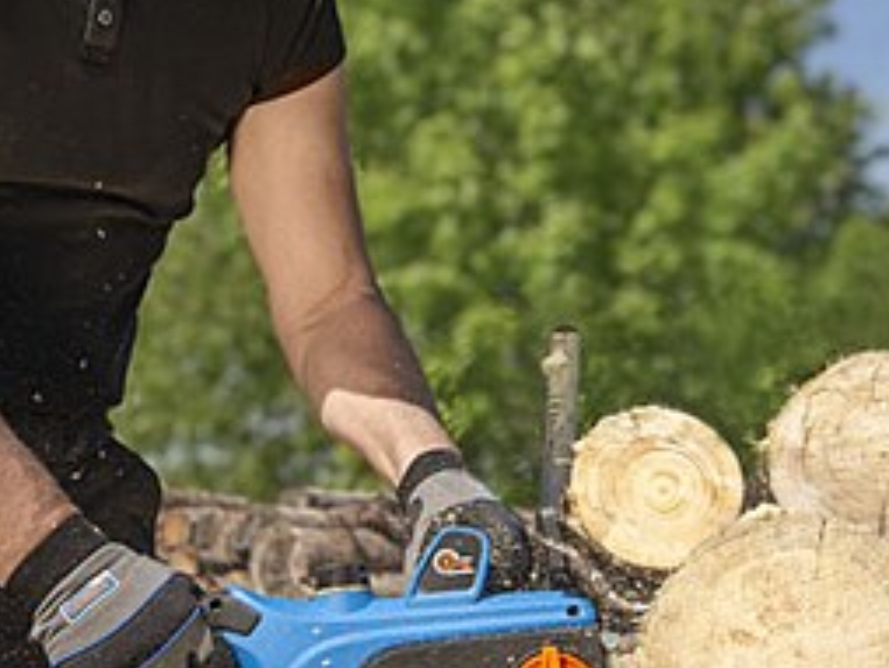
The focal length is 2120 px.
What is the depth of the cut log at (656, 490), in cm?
322.5
